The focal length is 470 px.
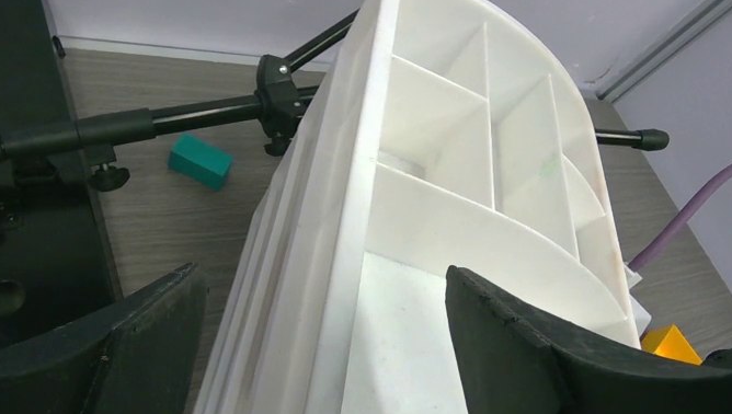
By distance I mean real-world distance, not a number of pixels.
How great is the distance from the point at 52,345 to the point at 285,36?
51.8 cm

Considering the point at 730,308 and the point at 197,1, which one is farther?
the point at 730,308

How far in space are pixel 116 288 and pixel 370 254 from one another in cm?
21.5

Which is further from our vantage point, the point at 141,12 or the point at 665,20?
the point at 665,20

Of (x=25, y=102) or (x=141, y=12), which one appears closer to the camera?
(x=25, y=102)

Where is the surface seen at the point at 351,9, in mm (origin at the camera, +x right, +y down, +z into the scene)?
(-18, -223, 540)

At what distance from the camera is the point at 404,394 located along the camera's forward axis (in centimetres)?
18.5

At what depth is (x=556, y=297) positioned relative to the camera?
8.69 inches

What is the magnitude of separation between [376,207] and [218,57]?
397mm

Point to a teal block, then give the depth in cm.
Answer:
(199, 160), 40.4 cm

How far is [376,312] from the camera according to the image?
0.643 feet

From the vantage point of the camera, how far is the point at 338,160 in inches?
6.52

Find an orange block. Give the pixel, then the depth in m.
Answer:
(668, 343), 0.565 m

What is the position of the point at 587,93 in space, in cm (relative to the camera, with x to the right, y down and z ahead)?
(38.4, -19.6, 85.2)

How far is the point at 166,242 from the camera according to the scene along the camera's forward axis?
0.38m

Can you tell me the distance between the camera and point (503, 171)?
0.880ft

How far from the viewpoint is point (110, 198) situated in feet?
1.23

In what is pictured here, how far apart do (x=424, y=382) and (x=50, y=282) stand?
0.26m

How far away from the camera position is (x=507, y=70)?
0.888 ft
